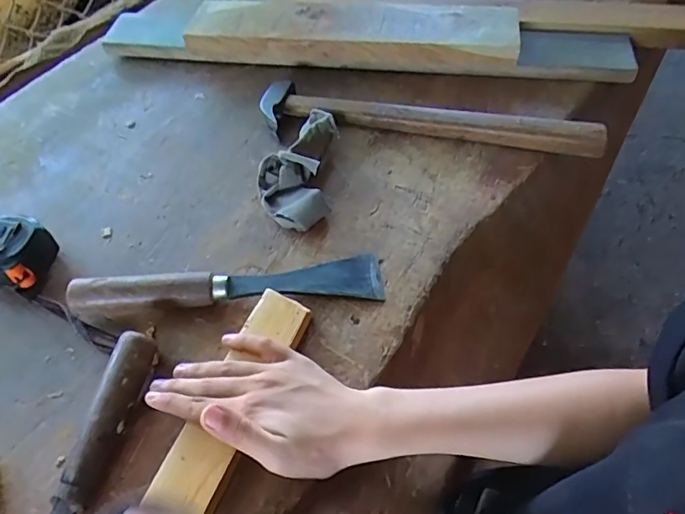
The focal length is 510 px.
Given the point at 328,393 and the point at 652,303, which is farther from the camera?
the point at 652,303

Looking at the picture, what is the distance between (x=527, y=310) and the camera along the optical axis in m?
0.553

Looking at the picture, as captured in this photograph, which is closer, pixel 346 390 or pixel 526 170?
pixel 346 390

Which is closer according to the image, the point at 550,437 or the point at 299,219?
the point at 550,437

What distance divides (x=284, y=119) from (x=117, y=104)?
0.205 metres

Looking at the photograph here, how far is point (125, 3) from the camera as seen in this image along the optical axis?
33.73 inches

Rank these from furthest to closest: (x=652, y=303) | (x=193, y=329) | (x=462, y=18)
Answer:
(x=652, y=303) → (x=462, y=18) → (x=193, y=329)

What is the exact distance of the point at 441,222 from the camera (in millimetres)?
478

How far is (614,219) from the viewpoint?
1.337 m

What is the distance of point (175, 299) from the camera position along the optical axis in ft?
1.380

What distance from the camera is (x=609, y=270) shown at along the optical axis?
4.070ft

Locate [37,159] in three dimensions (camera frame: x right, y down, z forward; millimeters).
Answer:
(-331, -105, 549)

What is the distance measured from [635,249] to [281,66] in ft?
3.568

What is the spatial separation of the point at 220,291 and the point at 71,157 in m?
0.266

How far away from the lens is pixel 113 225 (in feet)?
1.617

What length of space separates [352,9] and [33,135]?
15.73 inches

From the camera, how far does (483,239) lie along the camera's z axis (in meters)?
0.487

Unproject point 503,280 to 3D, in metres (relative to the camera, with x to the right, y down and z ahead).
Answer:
(0.167, 0.025, 0.525)

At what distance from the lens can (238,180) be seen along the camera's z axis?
525 mm

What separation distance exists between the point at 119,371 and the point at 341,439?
0.561ft

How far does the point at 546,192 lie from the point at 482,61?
0.560ft

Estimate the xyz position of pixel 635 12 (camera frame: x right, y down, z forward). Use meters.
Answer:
(0.334, -0.279, 0.577)

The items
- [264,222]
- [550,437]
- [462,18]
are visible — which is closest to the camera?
[550,437]
